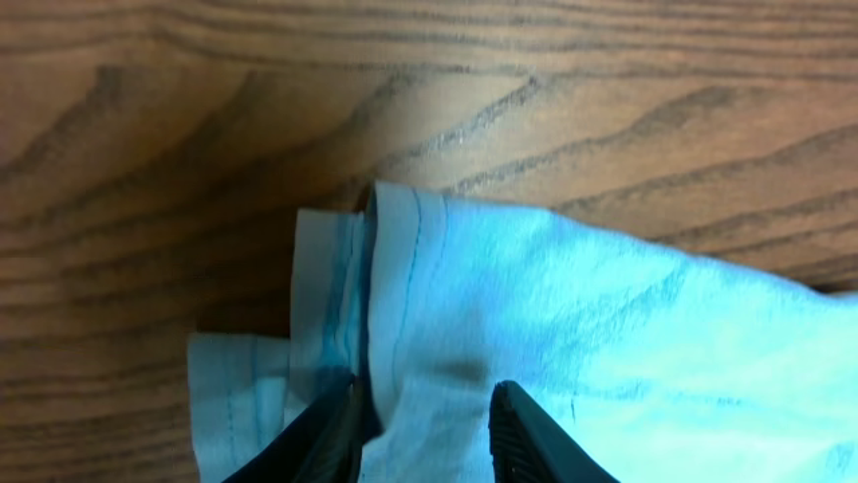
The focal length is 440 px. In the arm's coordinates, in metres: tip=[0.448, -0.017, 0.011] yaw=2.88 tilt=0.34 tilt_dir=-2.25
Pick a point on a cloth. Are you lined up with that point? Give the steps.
Cloth: pixel (677, 353)
Going straight down, the gripper lands at: (419, 373)
Gap right in the image ≈ 0.070 m
Gap up in the image ≈ 0.002 m
Image right, in the arm's axes = (cos(yaw), sin(yaw)) = (cos(2.88), sin(2.88)) = (-0.966, 0.259)
Image up, in the arm's axes = (-sin(yaw), cos(yaw)) = (-0.259, -0.966)
Move = gap right × image right + gap up × image up = 0.070 × (-0.966, 0.259) + 0.002 × (-0.259, -0.966) = (-0.068, 0.016) m
Target = tip + move = (0.448, -0.017) + (-0.068, 0.016) = (0.380, -0.001) m
Length of the move = √((-0.068)² + 0.016²) = 0.070 m
Lined up (within 0.02 m)? 0.070 ≥ 0.02, so no
